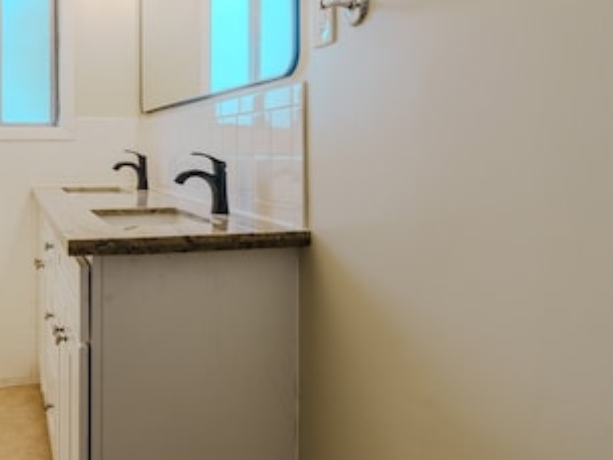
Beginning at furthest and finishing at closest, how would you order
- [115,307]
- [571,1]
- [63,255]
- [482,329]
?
[63,255]
[115,307]
[482,329]
[571,1]

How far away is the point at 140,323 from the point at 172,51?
1458 millimetres

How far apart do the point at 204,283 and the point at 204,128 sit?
917mm

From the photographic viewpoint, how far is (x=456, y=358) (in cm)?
109

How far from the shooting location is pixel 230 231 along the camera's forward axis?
1.50 meters

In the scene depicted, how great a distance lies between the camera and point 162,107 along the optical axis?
8.78ft

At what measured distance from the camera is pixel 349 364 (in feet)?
4.51

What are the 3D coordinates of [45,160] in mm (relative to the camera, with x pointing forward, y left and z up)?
(2928, 1259, 331)

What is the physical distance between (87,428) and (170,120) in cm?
154

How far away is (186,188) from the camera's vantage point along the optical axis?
2.39 meters

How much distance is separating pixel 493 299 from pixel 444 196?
0.18 meters

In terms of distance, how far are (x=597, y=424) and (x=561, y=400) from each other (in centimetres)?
5

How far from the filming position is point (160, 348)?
1.40m

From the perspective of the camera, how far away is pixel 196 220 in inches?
73.9

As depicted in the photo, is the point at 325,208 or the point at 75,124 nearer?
the point at 325,208

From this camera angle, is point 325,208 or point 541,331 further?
point 325,208

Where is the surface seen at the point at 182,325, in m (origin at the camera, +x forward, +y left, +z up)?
(1.42, 0.28, -0.21)

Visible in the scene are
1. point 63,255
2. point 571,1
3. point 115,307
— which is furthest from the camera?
point 63,255

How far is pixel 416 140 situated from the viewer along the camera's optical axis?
3.74 ft

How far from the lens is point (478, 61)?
0.99m

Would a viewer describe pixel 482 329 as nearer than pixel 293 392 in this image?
Yes

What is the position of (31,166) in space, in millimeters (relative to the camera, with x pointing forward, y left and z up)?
(2902, 1319, 300)

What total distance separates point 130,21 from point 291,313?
212cm
